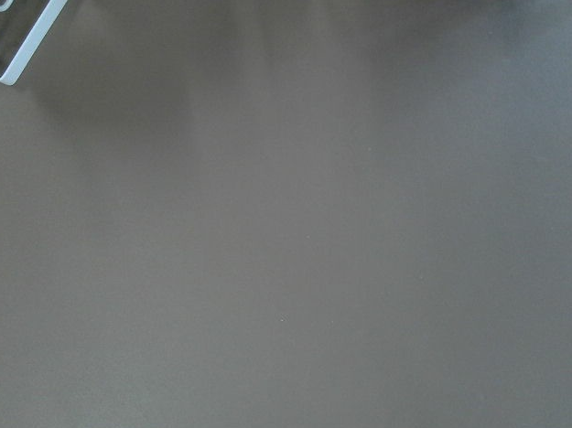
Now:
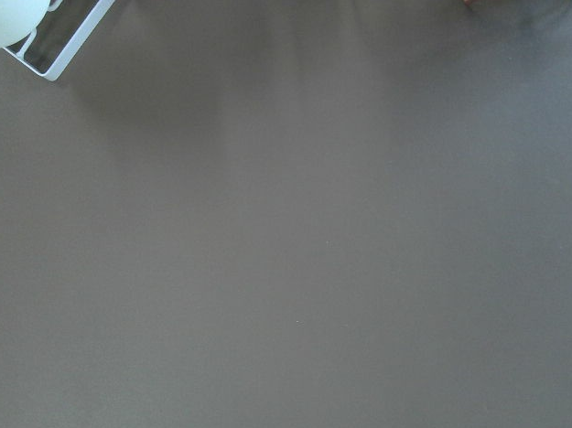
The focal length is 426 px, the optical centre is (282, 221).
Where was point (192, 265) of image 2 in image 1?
[169, 269]
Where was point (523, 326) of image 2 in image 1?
[517, 312]
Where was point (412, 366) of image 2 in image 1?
[404, 359]
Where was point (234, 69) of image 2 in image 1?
[200, 61]
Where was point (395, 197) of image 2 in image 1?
[377, 186]
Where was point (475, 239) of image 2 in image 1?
[463, 224]
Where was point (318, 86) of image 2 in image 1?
[289, 73]
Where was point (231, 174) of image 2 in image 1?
[203, 171]
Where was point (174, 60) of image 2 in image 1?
[136, 55]
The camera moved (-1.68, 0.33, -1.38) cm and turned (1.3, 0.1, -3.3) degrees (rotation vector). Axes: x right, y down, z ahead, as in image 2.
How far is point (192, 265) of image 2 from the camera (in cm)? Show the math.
Match in image 1: (169, 269)
Lens distortion: small
With the camera's turn undone = (169, 269) rotated by (-1.3, -0.1, 3.3) degrees = (165, 272)
Disparity in x = 165 - 192 = -27 px
Pixels from centre = 165 - 282 = -117 px
Depth = (focal length * move right - pixels from centre * move ahead) / disparity = (426 * (-1.68) - (-117) * (-1.38)) / (-27) = (-715.68 - 161.46) / (-27) = -877.14 / (-27) = 32.5 cm
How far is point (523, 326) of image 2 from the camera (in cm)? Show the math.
Match in image 1: (517, 312)
Lens distortion: small
With the camera's turn undone = (517, 312) rotated by (-1.3, -0.1, 3.3) degrees = (511, 336)
Disparity in x = 511 - 523 = -12 px
Pixels from centre = 511 - 282 = 229 px
Depth = (focal length * move right - pixels from centre * move ahead) / disparity = (426 * (-1.68) - 229 * (-1.38)) / (-12) = (-715.68 - (-316.02)) / (-12) = -399.66 / (-12) = 33.3 cm
